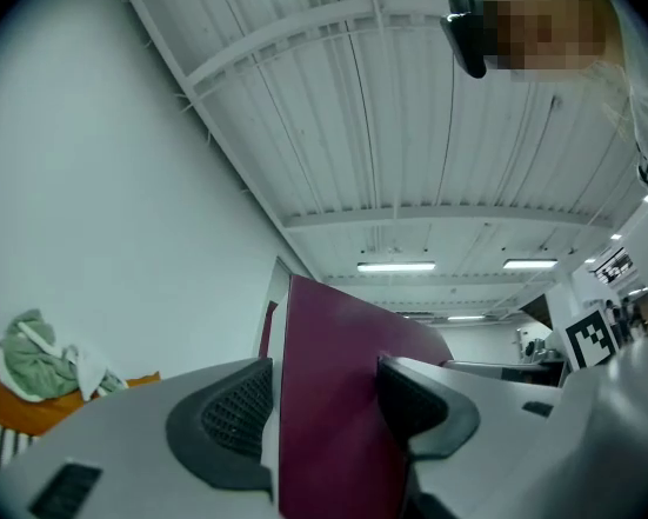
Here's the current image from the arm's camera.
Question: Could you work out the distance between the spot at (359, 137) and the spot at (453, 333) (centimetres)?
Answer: around 581.3cm

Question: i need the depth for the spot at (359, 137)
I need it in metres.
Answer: around 1.416m

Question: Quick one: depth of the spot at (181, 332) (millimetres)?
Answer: around 1130mm

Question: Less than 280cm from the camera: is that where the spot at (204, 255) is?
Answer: yes

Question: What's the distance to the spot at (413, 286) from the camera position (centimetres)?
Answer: around 338.7cm

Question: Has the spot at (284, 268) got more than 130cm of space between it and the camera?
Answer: yes

